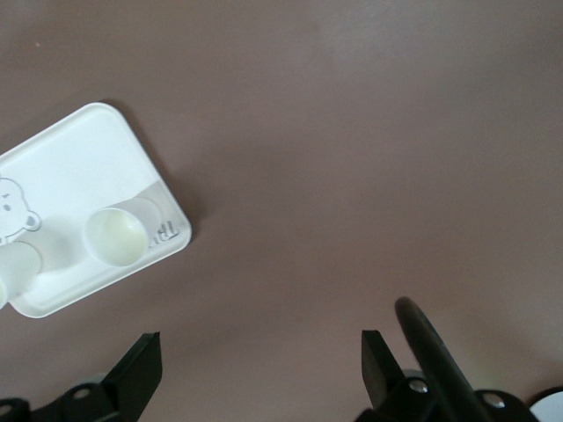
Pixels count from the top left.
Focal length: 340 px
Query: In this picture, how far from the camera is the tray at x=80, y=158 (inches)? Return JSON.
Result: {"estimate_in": 17.8}
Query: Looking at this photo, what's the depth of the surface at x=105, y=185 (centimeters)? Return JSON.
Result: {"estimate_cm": 46.4}
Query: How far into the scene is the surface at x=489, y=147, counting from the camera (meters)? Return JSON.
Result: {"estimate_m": 0.442}
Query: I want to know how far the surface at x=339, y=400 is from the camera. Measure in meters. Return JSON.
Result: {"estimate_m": 0.577}
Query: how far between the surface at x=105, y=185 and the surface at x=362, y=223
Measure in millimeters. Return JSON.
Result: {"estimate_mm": 360}
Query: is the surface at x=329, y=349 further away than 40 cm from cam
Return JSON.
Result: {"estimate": true}
